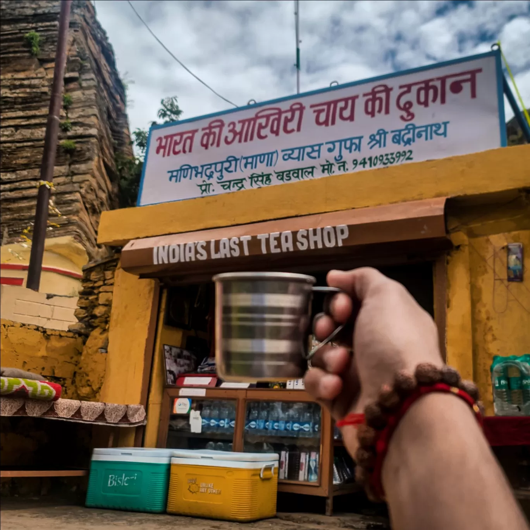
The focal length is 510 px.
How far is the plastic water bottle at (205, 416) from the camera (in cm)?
459.8
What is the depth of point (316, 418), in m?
4.262
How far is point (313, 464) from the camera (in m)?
4.148
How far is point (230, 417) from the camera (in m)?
4.508
